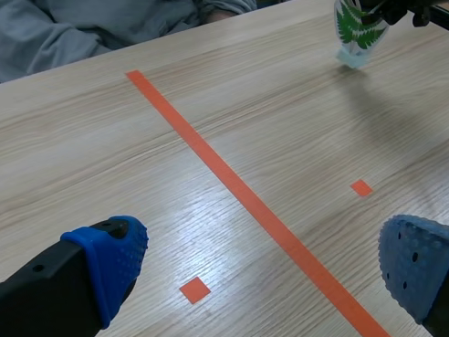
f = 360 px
Q1. How wide does the small orange-red tape square at (196, 289) measure? Don't use digits.
A1. Two centimetres.

